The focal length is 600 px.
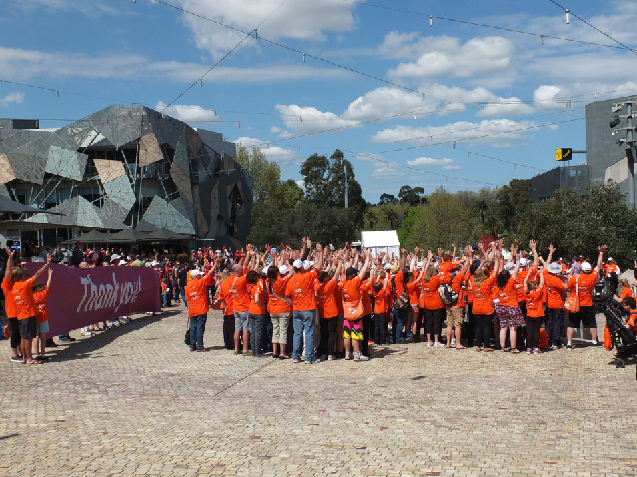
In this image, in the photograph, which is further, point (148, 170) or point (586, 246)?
point (148, 170)

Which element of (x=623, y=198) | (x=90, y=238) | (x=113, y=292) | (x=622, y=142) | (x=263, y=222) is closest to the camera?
(x=113, y=292)

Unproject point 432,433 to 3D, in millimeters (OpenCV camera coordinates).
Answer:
(1229, 2103, 6473)

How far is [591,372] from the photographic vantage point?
31.3 ft

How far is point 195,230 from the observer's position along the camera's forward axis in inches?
1914

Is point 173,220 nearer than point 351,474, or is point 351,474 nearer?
point 351,474

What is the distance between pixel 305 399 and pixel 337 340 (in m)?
3.27

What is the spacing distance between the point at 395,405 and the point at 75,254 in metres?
13.4

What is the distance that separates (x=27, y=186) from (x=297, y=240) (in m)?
22.6

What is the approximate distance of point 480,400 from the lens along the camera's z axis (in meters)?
7.87

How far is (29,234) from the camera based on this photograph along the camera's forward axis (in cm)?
4546

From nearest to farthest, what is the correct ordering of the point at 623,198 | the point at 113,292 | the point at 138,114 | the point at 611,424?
the point at 611,424 < the point at 113,292 < the point at 623,198 < the point at 138,114

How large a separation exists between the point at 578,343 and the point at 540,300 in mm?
1778

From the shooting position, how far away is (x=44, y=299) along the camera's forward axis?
36.0ft

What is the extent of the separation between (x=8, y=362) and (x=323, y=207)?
45.7 m

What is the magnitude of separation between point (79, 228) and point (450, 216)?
3066 centimetres

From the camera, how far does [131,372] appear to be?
32.6ft

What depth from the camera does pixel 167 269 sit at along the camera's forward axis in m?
22.0

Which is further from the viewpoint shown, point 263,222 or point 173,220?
point 263,222

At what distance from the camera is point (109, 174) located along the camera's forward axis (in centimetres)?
4593

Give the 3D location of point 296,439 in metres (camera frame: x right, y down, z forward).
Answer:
(-0.23, 2.12, 6.32)

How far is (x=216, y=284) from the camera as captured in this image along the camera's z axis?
19.4m

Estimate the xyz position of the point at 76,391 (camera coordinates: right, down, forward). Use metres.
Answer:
(-3.45, 2.18, 8.51)
